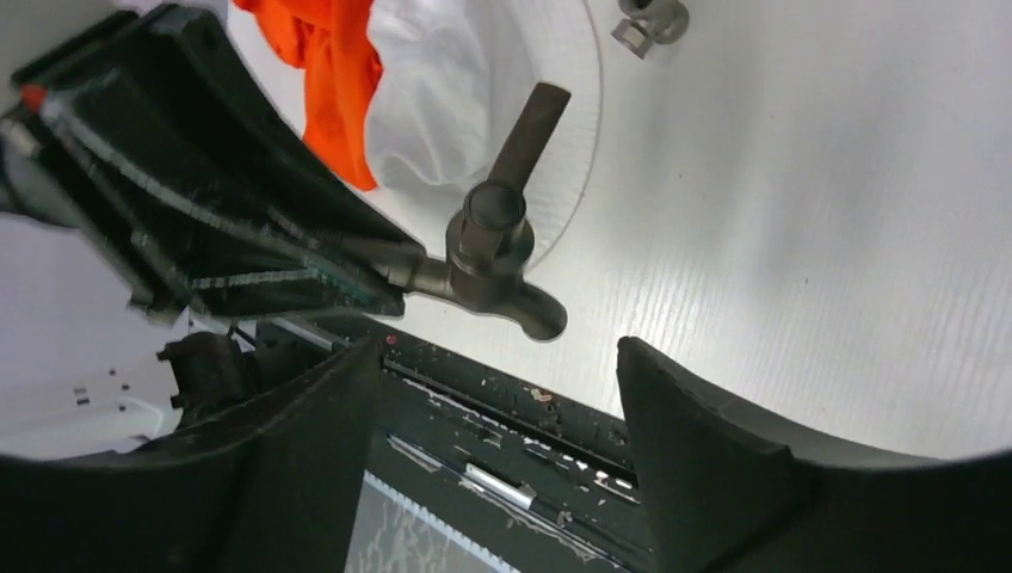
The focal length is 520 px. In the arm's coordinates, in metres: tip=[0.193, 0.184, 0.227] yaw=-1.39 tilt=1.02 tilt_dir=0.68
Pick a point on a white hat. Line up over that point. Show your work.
White hat: at (469, 53)
Where the gripper would land: (714, 303)
Error right in the image ≈ -0.146 m
Error up in the image ≈ 0.169 m
Image right, in the arm's axes = (cos(yaw), sin(yaw)) = (cos(-1.39), sin(-1.39)) = (0.180, -0.984)
Image up, in the arm's axes = (-sin(yaw), cos(yaw)) = (0.984, 0.180)
Move = error right · image right + error up · image up = -0.146 · (0.180, -0.984) + 0.169 · (0.984, 0.180) = (0.140, 0.174) m
Target = tip + move = (0.193, 0.184) + (0.140, 0.174) = (0.333, 0.358) m
Length of the move = √(0.140² + 0.174²) = 0.223 m
Lined up before the move (within 0.02 m)? 0.223 ≥ 0.02, so no
